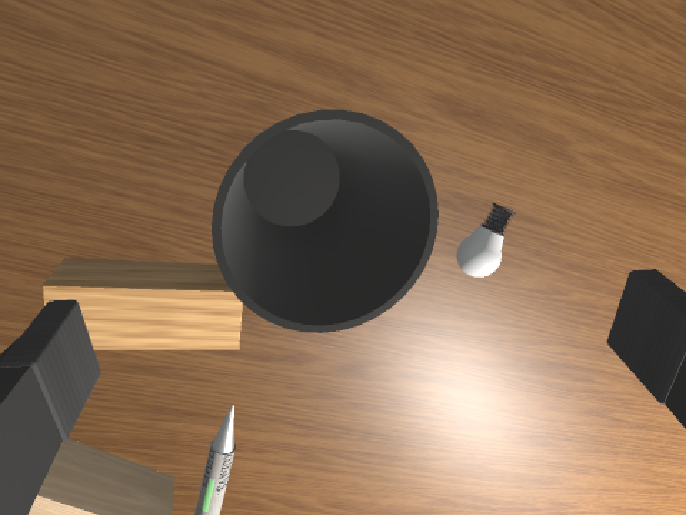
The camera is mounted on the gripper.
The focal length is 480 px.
(1) What's the range from the camera to the block at (149, 303)? No need to be exact.
Solution: 8 in
(2) From where this photo was taken, how far away is point (508, 457)? No need to be exact.
Solution: 14 in
(3) the depth at the marker at (217, 468)? No need to be exact.
Solution: 11 in
(4) Which is the more distant of point (0, 305) and point (518, 278)?
Solution: point (518, 278)
